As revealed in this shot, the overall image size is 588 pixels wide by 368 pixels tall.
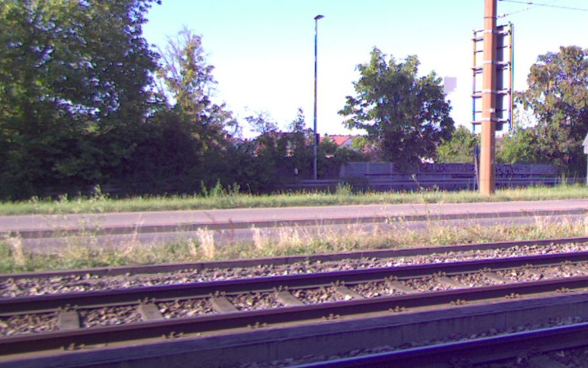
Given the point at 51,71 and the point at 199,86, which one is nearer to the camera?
the point at 51,71

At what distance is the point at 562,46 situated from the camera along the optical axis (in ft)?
145

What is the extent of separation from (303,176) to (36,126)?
11.5m

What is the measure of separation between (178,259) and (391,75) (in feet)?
97.8

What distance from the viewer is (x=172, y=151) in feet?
104

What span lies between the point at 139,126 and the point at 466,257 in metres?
24.7

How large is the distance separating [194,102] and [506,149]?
21.4 m

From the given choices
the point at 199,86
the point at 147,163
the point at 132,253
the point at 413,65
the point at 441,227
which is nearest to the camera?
the point at 132,253

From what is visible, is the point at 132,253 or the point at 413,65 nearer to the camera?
the point at 132,253

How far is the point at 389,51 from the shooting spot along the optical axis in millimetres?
40704

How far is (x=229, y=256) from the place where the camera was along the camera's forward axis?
342 inches

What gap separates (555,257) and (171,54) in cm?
3998

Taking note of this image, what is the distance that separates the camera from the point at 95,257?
8.68 meters

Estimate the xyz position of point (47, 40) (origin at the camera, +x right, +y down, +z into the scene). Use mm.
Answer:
(-8535, -4939, 26699)

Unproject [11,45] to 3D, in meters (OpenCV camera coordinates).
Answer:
(-9.47, -4.63, 26.13)

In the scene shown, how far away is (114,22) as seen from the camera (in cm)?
2915

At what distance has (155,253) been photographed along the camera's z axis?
898 centimetres

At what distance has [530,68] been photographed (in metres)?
45.3

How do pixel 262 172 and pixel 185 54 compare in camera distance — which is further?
pixel 185 54

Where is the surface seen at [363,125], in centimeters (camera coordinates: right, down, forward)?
(386, -310, 3778)

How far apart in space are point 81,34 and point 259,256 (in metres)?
21.7

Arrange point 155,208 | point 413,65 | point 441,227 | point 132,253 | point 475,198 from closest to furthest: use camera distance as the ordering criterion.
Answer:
point 132,253 < point 441,227 < point 155,208 < point 475,198 < point 413,65

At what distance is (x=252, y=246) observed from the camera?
9.33m
